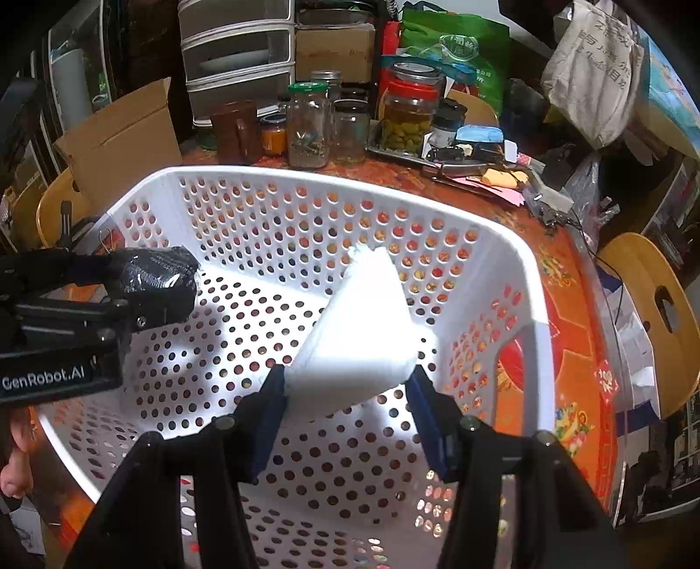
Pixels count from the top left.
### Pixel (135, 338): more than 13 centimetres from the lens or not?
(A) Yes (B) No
A

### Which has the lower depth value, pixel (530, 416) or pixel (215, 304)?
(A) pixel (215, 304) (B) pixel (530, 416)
B

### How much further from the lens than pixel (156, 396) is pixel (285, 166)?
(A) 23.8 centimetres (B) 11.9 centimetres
A

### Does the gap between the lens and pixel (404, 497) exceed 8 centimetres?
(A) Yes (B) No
A

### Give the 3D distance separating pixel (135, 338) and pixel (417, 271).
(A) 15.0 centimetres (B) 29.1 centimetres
B

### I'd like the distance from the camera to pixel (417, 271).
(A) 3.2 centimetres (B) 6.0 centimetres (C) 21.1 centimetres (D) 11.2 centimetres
C

